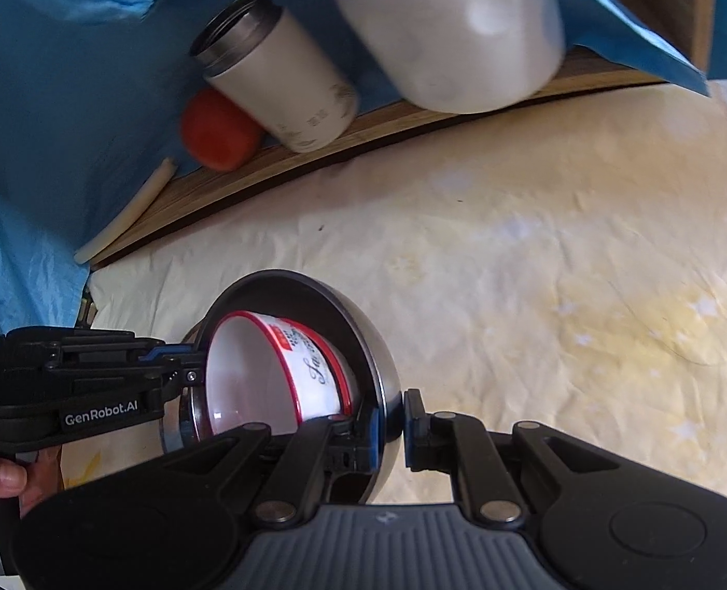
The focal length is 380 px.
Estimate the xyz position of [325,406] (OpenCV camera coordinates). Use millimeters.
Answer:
(-12, 36, 121)

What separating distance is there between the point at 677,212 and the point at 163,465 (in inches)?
10.37

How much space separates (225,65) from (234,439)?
196 mm

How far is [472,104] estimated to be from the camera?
18.4 cm

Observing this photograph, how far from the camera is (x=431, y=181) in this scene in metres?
0.26

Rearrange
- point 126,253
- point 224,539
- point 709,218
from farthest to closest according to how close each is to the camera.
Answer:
1. point 126,253
2. point 709,218
3. point 224,539

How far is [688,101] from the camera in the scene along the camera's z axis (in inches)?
5.45

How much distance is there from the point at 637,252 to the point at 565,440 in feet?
0.55

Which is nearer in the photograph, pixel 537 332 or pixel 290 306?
pixel 290 306

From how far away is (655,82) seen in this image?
0.15 m

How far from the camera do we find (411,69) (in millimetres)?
173

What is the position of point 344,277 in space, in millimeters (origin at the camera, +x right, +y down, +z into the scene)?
(-14, -13, 284)

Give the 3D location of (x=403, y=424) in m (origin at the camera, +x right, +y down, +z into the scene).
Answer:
(0.014, 0.046, 0.133)

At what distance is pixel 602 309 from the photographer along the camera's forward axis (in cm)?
18.5

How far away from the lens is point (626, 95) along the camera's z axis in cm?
16.6

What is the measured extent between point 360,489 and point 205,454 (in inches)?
3.10

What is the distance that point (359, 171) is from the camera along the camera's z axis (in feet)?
0.96

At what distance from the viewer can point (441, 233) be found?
0.836 feet

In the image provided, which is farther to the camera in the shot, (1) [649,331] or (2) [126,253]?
(2) [126,253]

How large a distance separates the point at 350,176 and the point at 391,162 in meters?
0.04

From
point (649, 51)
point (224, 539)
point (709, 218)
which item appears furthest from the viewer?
point (709, 218)

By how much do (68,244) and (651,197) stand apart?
0.62 meters

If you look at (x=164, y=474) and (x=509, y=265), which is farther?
(x=509, y=265)
